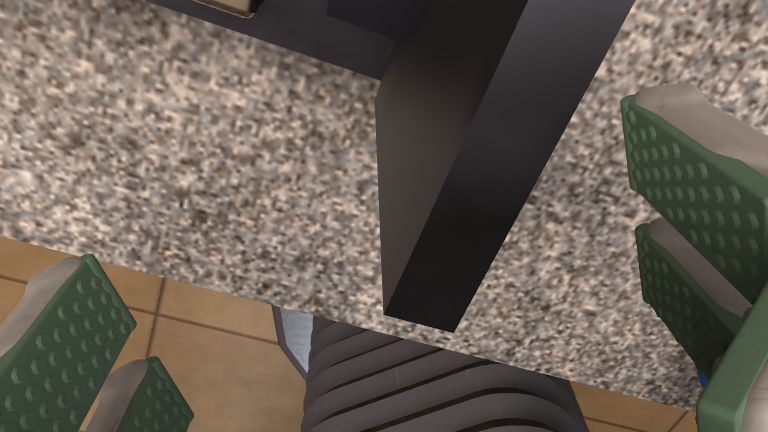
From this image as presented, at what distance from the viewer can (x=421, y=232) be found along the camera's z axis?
0.146 metres

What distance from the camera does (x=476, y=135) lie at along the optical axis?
5.24 inches

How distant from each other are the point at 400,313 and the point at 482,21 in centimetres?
7.6

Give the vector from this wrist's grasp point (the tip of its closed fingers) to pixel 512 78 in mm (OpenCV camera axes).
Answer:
(28, -42, -9)

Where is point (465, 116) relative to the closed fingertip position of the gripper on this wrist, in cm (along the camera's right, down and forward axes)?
(1.9, -3.6, 0.2)

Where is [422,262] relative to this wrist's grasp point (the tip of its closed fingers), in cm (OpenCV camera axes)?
(1.0, -0.2, 1.5)

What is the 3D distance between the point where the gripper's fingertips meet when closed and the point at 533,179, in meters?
0.041

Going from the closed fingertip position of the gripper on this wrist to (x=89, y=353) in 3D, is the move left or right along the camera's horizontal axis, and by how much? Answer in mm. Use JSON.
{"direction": "left", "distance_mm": 57}

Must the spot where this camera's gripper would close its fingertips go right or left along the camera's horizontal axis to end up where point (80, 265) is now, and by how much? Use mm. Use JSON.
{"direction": "left", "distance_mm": 62}

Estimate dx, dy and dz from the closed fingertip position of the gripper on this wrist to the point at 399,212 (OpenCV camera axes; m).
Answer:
(0.005, -0.014, 0.039)

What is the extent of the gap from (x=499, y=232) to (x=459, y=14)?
67 millimetres

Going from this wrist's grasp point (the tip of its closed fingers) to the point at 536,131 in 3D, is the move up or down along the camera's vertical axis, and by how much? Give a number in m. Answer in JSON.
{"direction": "up", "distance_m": 0.032}

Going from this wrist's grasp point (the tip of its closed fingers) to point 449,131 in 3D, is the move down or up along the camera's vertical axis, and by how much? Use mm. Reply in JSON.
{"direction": "up", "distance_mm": 34}

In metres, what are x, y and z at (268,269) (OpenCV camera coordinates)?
(-0.073, 0.034, 0.383)

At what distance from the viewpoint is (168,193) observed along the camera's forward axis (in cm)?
35.3

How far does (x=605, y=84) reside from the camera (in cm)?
32.6

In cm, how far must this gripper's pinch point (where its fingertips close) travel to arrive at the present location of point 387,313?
2.6

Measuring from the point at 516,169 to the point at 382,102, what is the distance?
0.457 ft

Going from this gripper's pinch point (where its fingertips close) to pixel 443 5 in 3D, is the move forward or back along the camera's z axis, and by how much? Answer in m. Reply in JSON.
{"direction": "forward", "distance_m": 0.062}

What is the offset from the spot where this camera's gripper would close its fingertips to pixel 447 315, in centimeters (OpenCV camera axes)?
(1.8, 1.3, 2.4)
